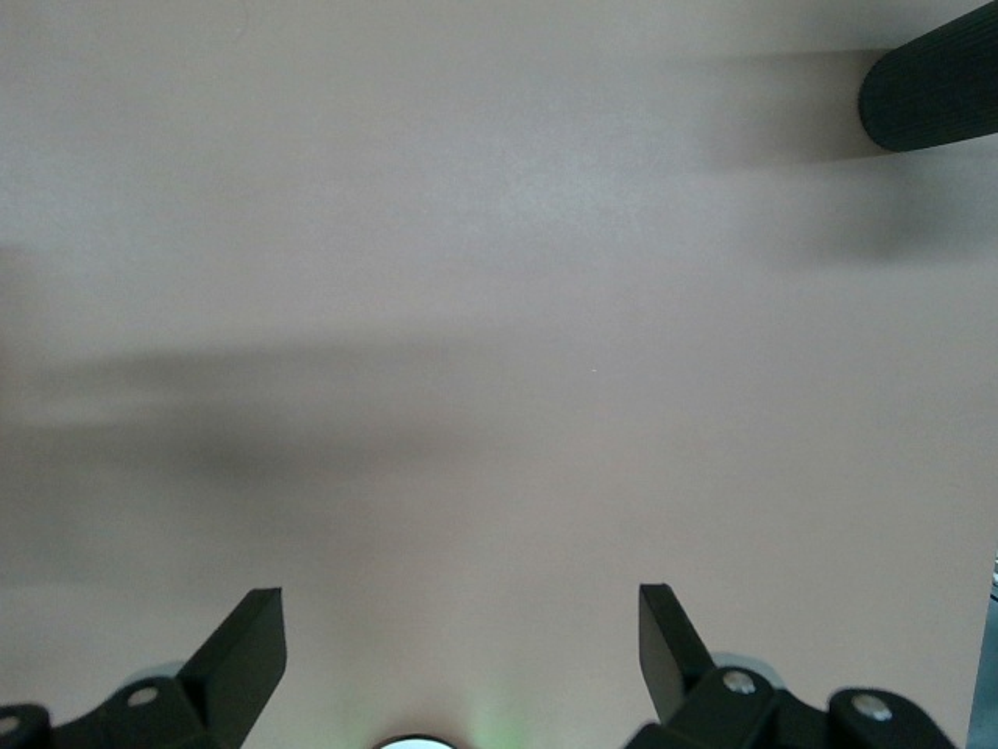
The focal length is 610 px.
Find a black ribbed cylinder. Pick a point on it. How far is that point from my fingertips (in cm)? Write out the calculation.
Where the fingertips would meet: pixel (463, 596), depth ~ 16.4 cm
Black ribbed cylinder: pixel (930, 92), depth ~ 48.1 cm
Ahead = object depth - fingertip depth = 48.1 - 16.4 = 31.7 cm
Right of the fingertips ~ 35.5 cm
Down from the fingertips ~ -28.8 cm
Straight-line distance = sqrt(ahead**2 + right**2 + down**2) = sqrt(31.7**2 + 35.5**2 + (-28.8)**2) = 55.6 cm
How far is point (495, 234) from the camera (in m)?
0.588
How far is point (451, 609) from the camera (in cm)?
67.1
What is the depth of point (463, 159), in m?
0.572
